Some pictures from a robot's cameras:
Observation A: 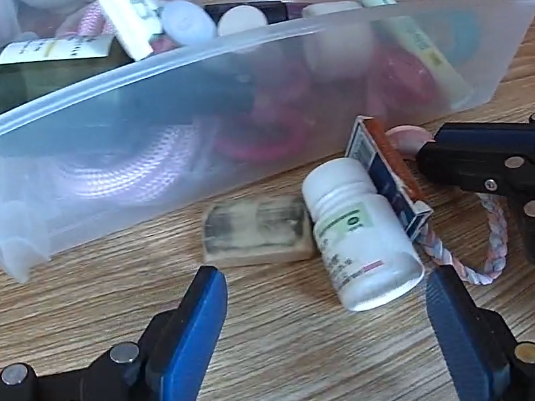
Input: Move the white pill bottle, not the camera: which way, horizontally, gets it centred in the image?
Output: left
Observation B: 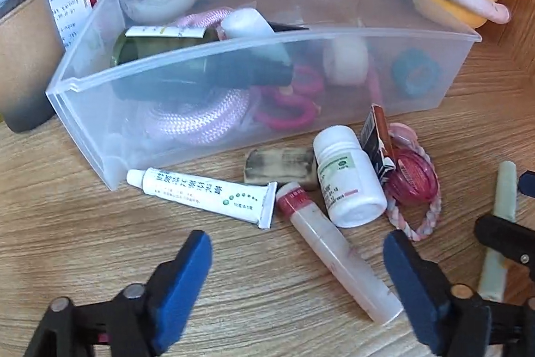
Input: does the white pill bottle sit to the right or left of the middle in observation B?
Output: right
